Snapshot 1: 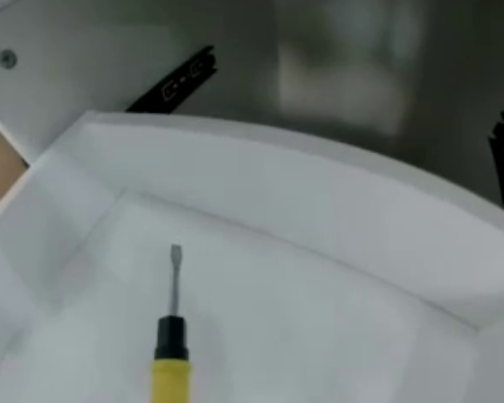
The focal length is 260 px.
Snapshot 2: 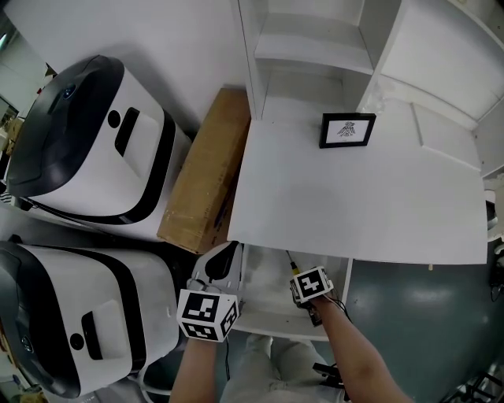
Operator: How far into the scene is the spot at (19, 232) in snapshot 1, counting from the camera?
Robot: around 139 millimeters
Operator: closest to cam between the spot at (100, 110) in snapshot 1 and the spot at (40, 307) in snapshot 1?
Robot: the spot at (40, 307) in snapshot 1
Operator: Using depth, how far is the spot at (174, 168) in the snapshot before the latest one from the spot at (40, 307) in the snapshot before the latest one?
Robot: around 159 millimeters
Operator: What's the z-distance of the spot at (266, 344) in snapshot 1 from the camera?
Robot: around 140 millimeters
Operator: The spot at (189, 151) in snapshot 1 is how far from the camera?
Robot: around 163 millimeters
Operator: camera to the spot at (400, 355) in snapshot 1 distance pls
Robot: around 135 millimeters
